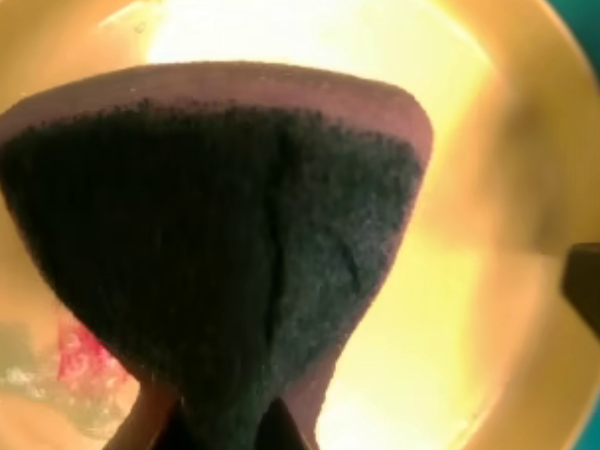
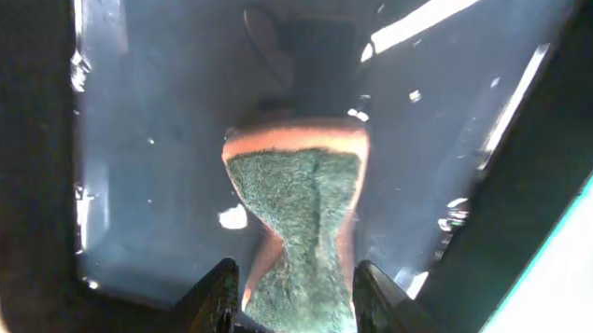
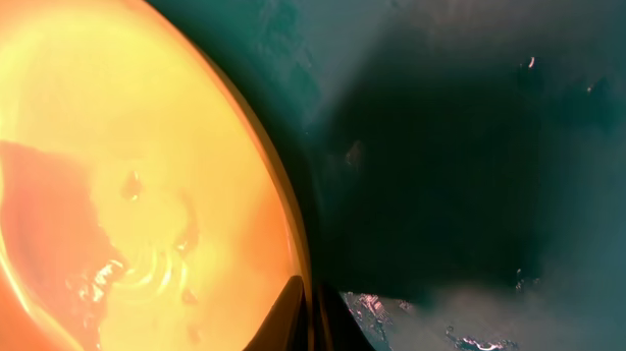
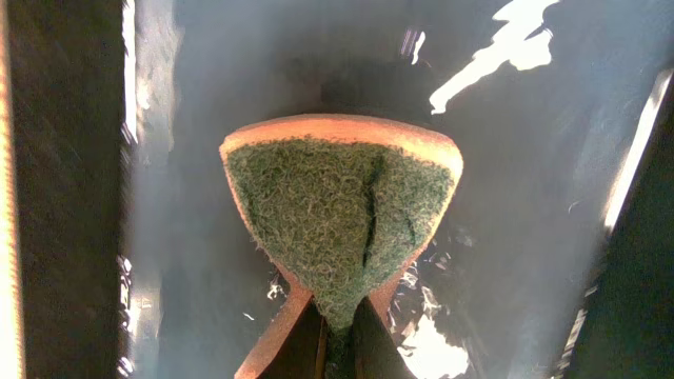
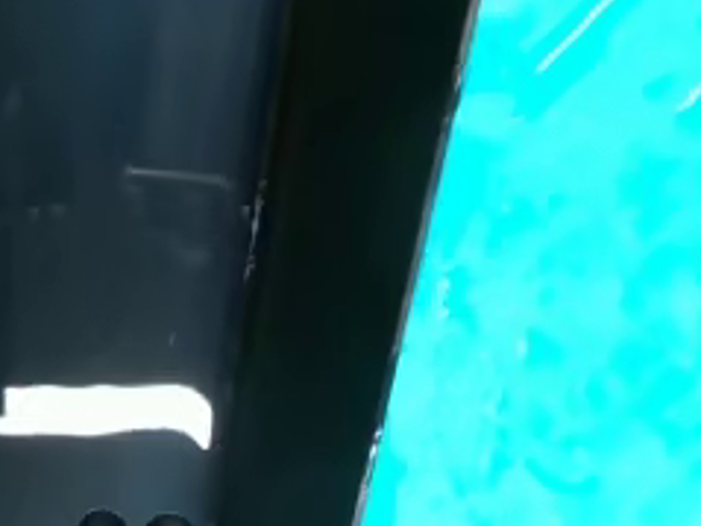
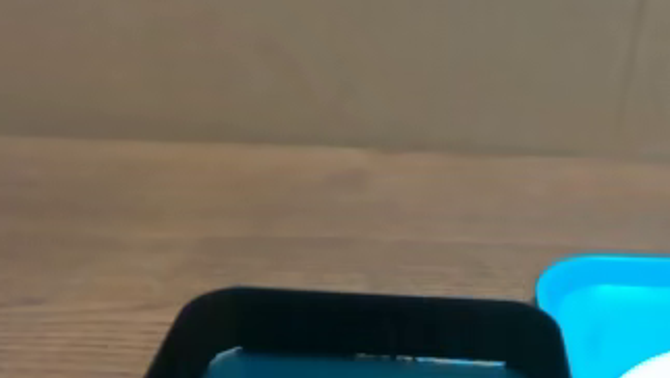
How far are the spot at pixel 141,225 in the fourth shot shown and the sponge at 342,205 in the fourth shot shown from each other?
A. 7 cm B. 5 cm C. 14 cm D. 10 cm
D
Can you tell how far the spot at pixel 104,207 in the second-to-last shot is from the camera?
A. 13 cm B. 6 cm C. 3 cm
A
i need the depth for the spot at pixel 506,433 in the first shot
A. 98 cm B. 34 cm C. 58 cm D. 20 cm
D
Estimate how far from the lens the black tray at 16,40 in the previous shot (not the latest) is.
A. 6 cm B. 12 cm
B
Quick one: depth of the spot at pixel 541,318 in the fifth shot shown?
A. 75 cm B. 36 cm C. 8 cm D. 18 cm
D
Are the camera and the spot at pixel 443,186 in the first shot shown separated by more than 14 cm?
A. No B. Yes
B
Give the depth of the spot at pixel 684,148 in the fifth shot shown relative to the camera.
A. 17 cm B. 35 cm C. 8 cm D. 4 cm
A
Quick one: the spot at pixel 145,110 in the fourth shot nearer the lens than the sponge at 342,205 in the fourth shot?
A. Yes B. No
B
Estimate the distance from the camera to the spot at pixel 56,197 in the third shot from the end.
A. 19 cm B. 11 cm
B
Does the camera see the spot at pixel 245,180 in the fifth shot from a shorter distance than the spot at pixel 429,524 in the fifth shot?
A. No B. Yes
B
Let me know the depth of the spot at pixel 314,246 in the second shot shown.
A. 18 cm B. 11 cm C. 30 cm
B
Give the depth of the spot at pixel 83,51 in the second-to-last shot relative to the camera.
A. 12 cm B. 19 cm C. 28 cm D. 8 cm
A
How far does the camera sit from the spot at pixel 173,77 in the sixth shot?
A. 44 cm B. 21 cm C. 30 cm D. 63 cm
D
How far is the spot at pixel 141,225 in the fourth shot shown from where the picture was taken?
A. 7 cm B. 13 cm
B
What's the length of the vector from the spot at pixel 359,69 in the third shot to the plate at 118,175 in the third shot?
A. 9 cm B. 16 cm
A
